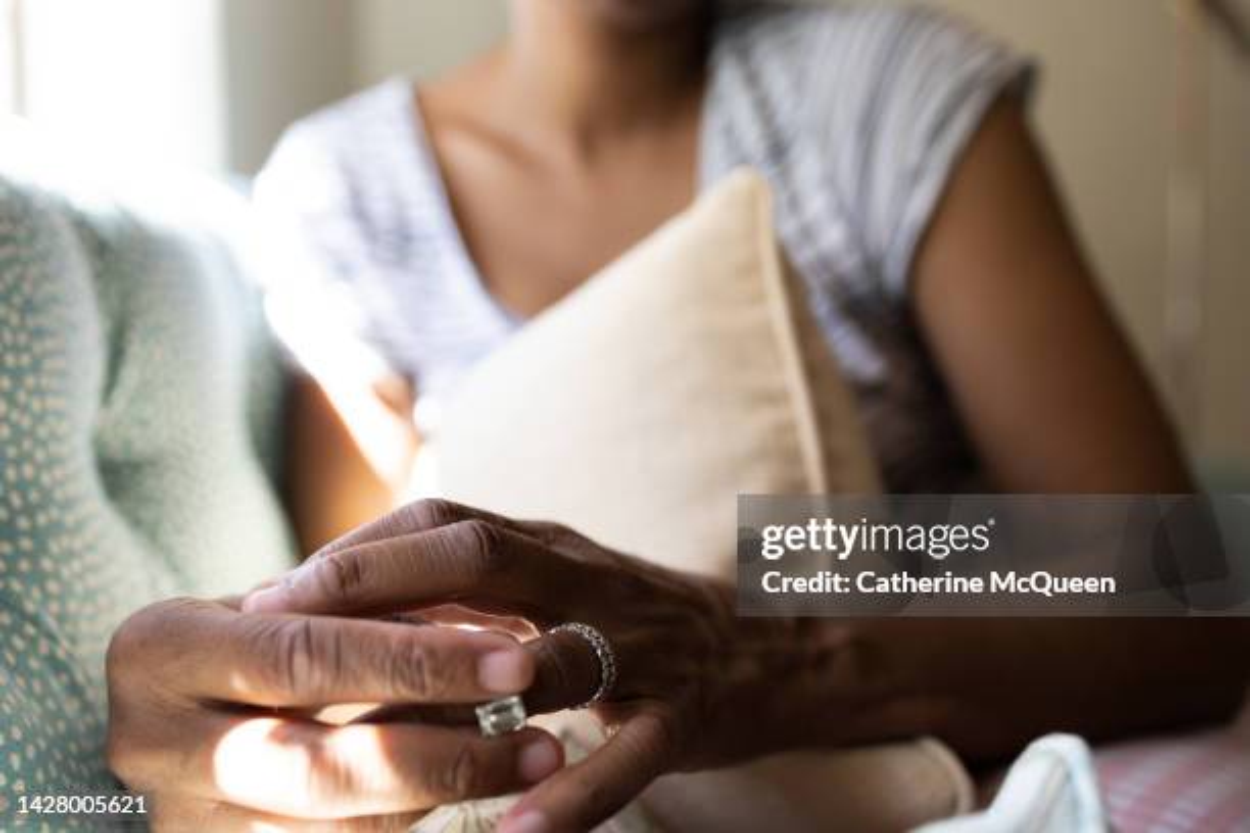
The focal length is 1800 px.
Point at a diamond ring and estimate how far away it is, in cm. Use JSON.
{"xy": [603, 660], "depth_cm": 44.6}
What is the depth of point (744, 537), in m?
0.514
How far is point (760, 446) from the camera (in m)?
0.532
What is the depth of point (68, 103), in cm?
65.2
